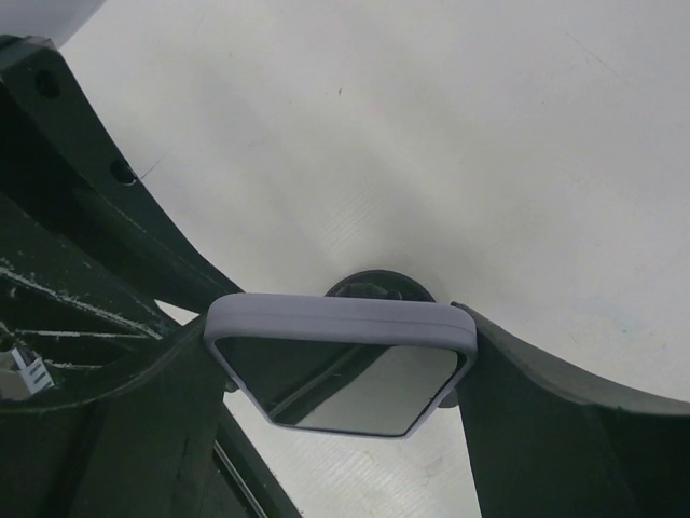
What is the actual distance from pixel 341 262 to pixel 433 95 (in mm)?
172

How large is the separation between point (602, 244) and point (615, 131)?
0.095 m

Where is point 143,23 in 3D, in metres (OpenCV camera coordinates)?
(-0.225, -0.269, 0.464)

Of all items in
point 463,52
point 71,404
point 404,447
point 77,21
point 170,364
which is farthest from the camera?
point 77,21

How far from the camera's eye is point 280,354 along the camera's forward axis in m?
0.119

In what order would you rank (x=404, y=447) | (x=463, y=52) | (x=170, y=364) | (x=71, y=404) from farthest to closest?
1. (x=463, y=52)
2. (x=404, y=447)
3. (x=170, y=364)
4. (x=71, y=404)

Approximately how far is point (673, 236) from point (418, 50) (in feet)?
0.867

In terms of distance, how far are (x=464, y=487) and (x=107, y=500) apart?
32.2 cm

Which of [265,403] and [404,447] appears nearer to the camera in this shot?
[265,403]

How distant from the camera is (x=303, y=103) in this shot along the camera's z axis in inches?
15.98

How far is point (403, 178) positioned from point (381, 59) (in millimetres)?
119

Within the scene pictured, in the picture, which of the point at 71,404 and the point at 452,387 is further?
the point at 452,387

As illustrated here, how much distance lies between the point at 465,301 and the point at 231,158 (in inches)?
10.28

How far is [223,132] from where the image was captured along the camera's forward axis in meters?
0.422

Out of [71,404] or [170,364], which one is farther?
[170,364]

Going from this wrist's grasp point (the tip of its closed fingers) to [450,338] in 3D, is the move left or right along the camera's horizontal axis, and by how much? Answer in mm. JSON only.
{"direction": "right", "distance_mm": 29}

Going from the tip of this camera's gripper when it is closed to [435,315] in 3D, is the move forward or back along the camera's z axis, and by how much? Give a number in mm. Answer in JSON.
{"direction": "back", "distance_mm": 37}

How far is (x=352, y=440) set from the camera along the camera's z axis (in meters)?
0.354

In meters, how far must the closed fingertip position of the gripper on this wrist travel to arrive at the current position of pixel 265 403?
0.043

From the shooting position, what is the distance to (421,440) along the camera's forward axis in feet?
1.121

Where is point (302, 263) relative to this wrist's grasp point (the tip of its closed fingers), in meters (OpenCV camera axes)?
(-0.039, -0.018, 0.235)

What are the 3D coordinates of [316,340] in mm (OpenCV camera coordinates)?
(-8, 20, 112)

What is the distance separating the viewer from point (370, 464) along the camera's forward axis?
1.143 feet

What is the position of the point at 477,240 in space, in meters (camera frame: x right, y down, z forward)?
(0.110, -0.021, 0.353)

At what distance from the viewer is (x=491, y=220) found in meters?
0.353

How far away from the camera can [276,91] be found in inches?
16.31

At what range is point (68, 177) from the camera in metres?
0.136
